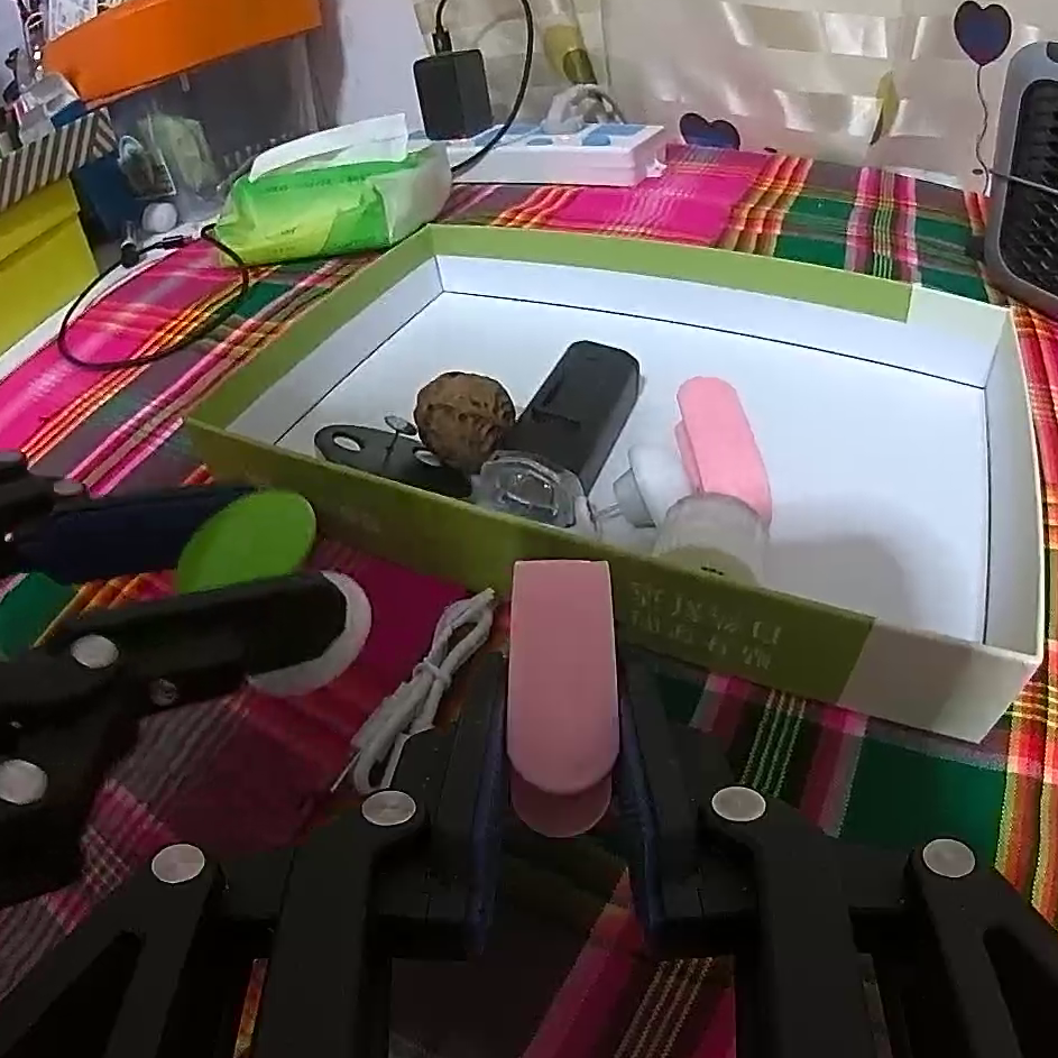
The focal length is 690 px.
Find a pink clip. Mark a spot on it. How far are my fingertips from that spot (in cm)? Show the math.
Where the fingertips would meet: at (559, 690), depth ~ 12.9 cm
Pink clip: at (560, 684), depth ~ 10.7 cm
Ahead = object depth - fingertip depth = 10.7 - 12.9 = -2.2 cm
Right of the fingertips ~ 0.0 cm
Down from the fingertips ~ -0.7 cm
Distance = sqrt(ahead**2 + right**2 + down**2) = sqrt((-2.2)**2 + 0.0**2 + (-0.7)**2) = 2.3 cm
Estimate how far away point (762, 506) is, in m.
0.170
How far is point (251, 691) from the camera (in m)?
0.164
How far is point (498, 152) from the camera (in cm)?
42.6
